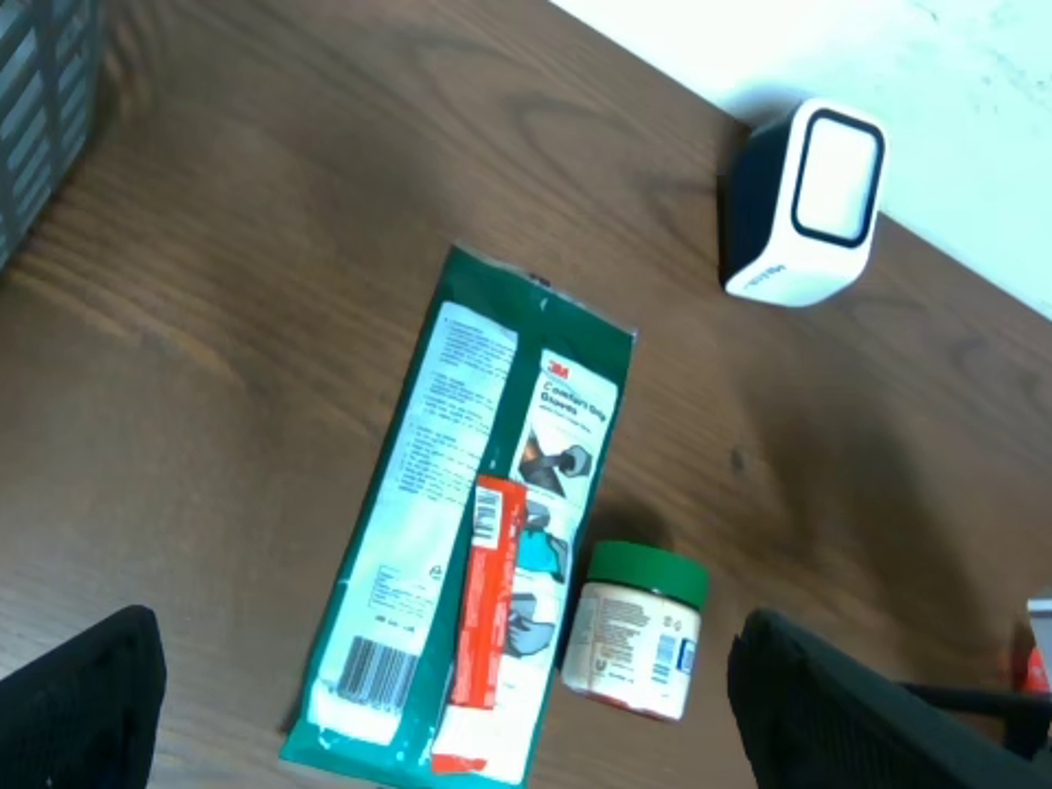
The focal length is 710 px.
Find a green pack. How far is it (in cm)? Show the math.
Pixel: (520, 362)
Endpoints: (365, 501), (568, 566)
Apparent size = sqrt((568 - 365)^2 + (566 - 501)^2) = 213 px
Real size ≈ 12.6 cm
Distance = focal length * real size / apparent size = 710 * 12.6 / 213 = 42.0 cm
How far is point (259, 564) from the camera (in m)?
0.37
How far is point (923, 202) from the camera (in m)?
0.58
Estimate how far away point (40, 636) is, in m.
0.33
